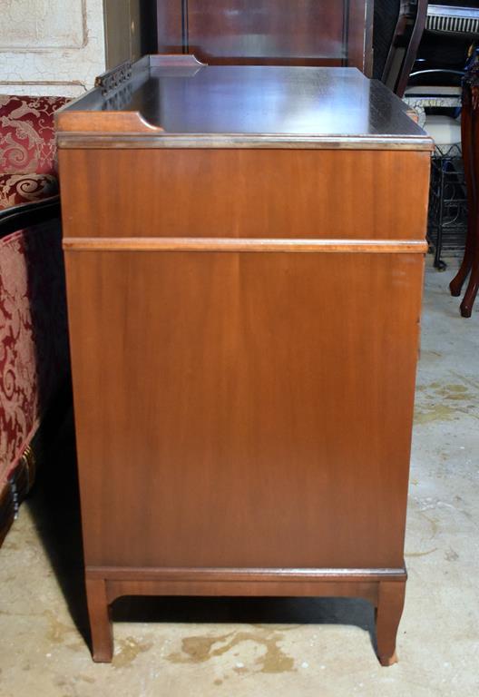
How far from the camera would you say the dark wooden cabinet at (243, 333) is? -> Approx. 1.99 m
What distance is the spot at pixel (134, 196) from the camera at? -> Approx. 1.92 m
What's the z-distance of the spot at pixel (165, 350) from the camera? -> Approx. 2.00 m
